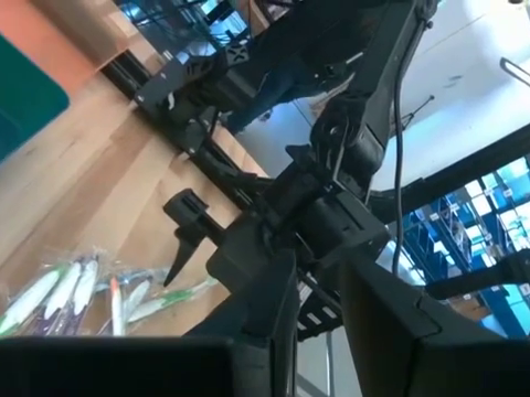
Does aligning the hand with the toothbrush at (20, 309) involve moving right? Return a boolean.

False

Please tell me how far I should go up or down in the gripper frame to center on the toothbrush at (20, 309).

Down: 12.0 cm.

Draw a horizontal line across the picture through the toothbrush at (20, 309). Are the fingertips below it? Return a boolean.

False.

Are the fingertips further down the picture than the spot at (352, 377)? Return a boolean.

False.

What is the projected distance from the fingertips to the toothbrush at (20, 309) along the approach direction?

13.7 cm.

